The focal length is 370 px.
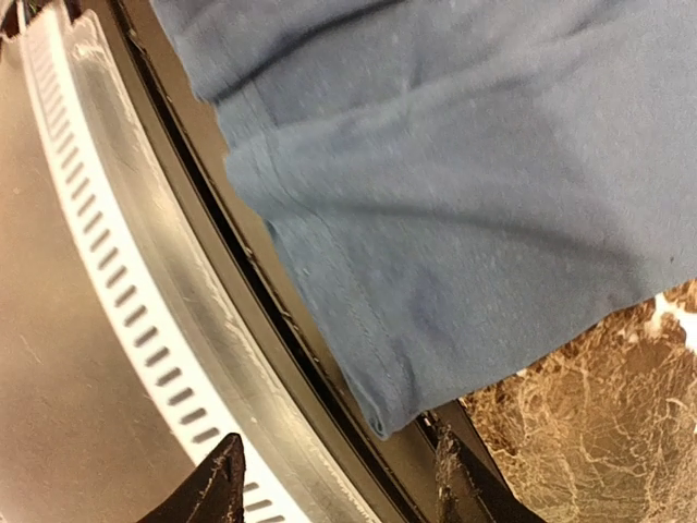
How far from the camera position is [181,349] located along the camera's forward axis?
0.506ft

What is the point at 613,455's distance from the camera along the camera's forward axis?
0.125m

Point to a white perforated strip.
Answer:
[109, 251]

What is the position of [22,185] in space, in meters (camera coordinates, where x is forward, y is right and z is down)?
(0.172, -0.198, -0.048)

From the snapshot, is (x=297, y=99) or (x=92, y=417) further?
(x=92, y=417)

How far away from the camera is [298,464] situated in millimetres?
147

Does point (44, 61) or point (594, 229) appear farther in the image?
point (44, 61)

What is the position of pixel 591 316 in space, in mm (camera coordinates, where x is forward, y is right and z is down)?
(120, 98, 21)

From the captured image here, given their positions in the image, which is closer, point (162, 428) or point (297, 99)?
point (297, 99)

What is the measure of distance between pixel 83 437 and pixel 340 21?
0.259 meters

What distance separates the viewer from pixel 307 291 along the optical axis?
0.139 metres

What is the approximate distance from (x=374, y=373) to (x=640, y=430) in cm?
13.5

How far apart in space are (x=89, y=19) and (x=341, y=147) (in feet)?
0.633

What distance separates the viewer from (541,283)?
0.123 m

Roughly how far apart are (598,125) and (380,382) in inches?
5.28

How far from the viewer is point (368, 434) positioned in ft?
0.473

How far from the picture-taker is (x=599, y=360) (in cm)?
12.6

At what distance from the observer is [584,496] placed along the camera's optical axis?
0.128m
